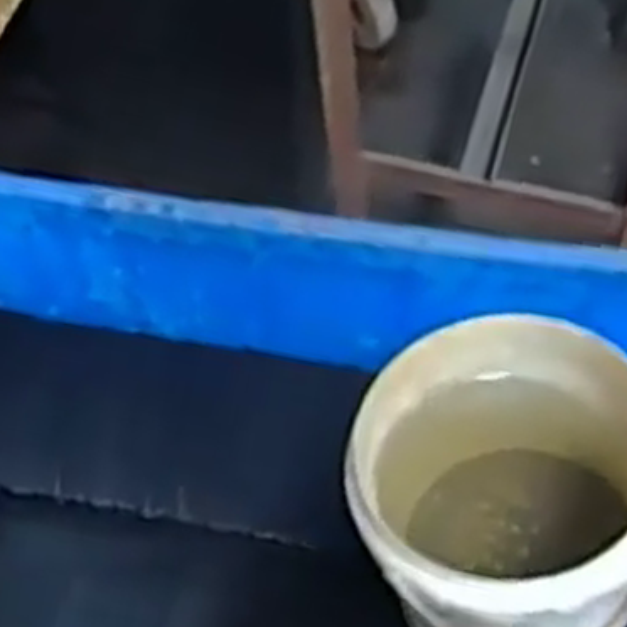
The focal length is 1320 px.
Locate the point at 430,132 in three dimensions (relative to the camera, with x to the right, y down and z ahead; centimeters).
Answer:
(16.5, -25.6, 188.3)

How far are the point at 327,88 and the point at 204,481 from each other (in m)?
0.660

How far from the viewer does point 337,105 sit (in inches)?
55.73

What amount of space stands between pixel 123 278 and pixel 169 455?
118mm

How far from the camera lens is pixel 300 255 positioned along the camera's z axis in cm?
78.8

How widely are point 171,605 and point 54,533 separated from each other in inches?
3.46

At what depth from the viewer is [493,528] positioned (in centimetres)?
77.0

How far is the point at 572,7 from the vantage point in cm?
204.7

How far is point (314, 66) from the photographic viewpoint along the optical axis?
139.1 cm

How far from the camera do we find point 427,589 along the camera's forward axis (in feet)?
2.074

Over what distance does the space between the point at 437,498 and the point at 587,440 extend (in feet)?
0.398

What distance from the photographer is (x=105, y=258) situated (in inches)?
32.41

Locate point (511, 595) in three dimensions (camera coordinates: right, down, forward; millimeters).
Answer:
(93, 133, 623)

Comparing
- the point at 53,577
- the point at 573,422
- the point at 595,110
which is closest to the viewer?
the point at 573,422

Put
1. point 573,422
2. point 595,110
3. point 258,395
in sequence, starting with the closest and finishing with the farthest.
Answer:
point 573,422 < point 258,395 < point 595,110

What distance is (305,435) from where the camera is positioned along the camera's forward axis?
84.7 centimetres

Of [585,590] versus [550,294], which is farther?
[550,294]

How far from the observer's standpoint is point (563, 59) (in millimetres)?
2028

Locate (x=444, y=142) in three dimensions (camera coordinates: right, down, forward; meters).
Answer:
(0.180, -0.237, 1.845)

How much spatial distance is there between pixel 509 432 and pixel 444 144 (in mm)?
1159

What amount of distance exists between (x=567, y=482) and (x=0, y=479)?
35.1cm

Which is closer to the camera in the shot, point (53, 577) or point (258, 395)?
point (53, 577)
